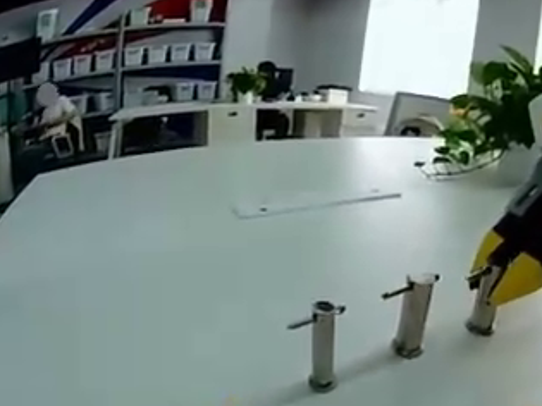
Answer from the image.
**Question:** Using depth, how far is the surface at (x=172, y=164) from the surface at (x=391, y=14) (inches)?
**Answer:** 154.2 in

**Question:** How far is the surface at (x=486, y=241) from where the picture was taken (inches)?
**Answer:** 9.7 in

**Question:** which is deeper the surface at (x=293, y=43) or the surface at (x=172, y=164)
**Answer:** The surface at (x=293, y=43)

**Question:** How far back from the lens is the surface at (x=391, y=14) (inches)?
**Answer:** 147.8 in

